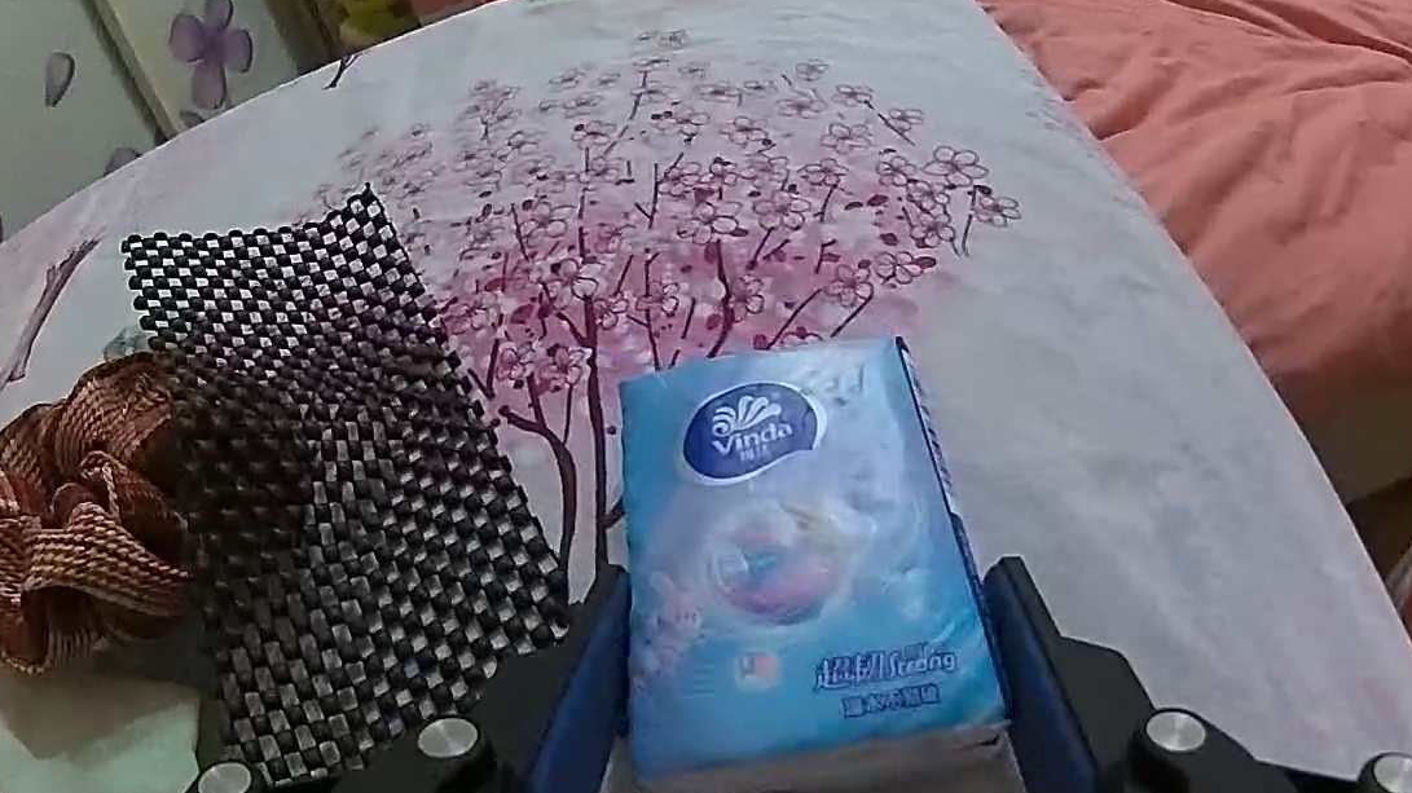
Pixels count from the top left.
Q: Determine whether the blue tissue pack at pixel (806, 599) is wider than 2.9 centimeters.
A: Yep.
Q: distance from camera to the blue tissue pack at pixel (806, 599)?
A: The depth is 106 millimeters.
